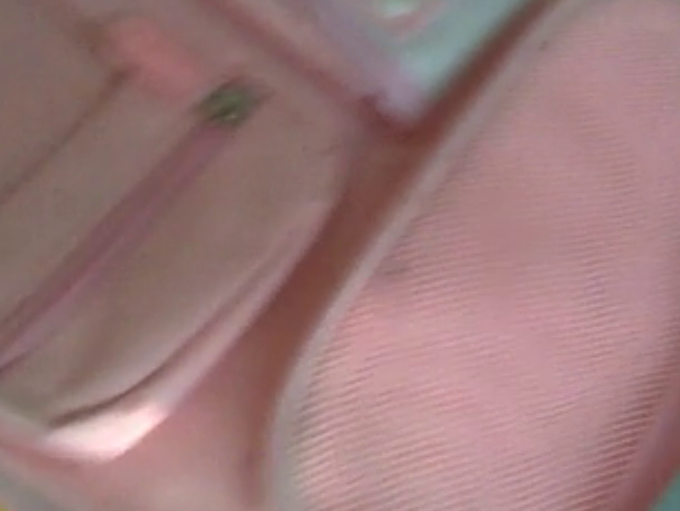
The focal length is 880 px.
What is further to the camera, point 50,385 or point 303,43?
point 303,43

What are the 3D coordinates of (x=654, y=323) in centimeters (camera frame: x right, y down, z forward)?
(9.2, 2.0, 25.0)

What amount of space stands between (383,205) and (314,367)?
4.9cm

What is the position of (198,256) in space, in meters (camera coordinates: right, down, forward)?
(-0.036, 0.000, 0.236)

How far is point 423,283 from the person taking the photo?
22.9cm

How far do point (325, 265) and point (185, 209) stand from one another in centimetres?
4.1

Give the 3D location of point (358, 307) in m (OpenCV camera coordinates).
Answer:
(0.005, 0.013, 0.222)

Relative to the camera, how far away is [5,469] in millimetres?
206

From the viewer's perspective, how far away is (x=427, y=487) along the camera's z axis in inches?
8.36

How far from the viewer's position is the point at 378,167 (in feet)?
0.821

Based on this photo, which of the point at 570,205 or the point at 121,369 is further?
the point at 570,205

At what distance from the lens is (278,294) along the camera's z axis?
230 mm

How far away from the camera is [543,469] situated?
225 millimetres

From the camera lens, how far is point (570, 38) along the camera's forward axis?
0.273m

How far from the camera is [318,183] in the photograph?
250 mm

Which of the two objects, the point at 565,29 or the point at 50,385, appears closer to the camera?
the point at 50,385

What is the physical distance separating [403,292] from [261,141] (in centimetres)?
6.1

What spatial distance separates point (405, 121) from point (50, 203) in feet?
0.330

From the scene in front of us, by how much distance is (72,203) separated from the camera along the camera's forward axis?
23.2 cm

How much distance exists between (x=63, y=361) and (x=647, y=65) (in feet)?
0.651

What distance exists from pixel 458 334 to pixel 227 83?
9.6 cm
